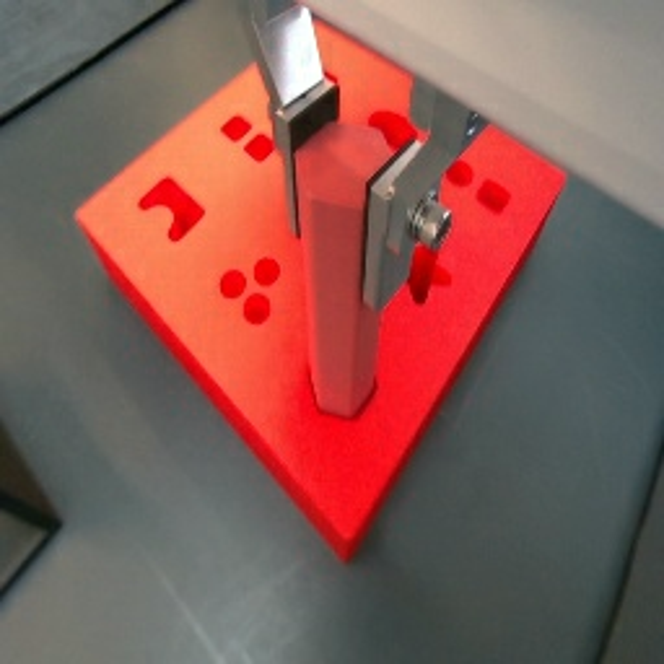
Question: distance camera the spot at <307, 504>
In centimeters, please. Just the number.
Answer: 20.2

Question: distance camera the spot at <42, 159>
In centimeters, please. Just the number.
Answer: 34.7

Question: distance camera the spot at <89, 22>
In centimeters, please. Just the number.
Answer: 39.8

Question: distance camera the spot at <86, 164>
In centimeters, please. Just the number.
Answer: 34.3

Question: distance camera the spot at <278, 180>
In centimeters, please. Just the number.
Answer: 26.3

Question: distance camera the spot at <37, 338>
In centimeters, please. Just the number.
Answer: 27.5

